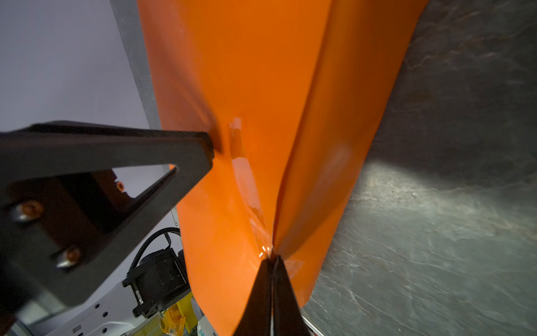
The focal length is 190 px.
<question>Does pointing the jaws straight at the paper near (261,87) require an upward or a downward shift in the gripper camera image?
A) up B) down</question>
<answer>A</answer>
<question>How far laterally do the gripper fingers have to travel to be aligned with the paper near (261,87), in metres?</question>
<answer>left by 0.002m</answer>
<question>Work out how far the paper near (261,87) is from the camera's viewpoint.
A) 0.041m B) 0.062m C) 0.027m D) 0.095m</question>
<answer>B</answer>
